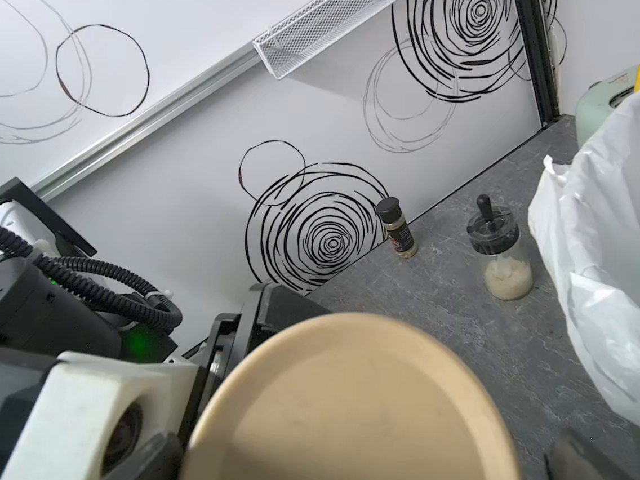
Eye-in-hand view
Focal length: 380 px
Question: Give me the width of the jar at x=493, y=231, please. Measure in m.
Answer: It's about 0.053 metres across.

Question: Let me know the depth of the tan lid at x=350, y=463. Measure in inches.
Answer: It's roughly 3.5 inches from the lens.

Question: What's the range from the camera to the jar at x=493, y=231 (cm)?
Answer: Its depth is about 47.1 centimetres.

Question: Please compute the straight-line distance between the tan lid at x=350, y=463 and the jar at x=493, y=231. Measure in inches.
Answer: The distance is about 16.5 inches.

